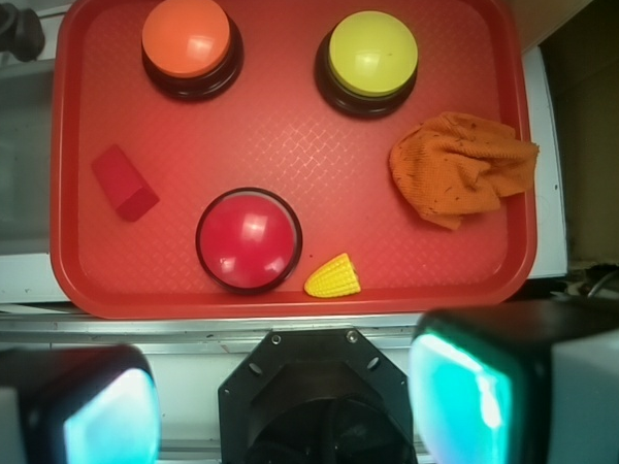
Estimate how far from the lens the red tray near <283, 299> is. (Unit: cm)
27.6
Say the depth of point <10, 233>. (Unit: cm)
27.7
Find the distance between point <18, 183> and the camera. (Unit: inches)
11.0
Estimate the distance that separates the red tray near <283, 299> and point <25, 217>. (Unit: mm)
245
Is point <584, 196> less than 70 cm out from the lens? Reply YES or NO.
YES
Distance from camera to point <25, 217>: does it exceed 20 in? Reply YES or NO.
NO
